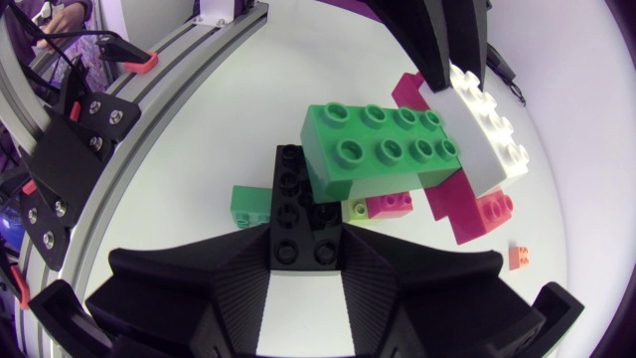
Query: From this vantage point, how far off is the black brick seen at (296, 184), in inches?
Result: 4.0 in
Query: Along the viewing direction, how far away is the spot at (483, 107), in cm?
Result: 7.7 cm
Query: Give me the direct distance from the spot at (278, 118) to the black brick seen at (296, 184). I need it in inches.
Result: 5.4 in
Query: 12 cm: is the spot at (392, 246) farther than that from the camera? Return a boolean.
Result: false
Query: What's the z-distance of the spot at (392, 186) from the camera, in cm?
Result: 8.2 cm
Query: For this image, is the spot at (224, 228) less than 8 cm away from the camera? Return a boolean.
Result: false
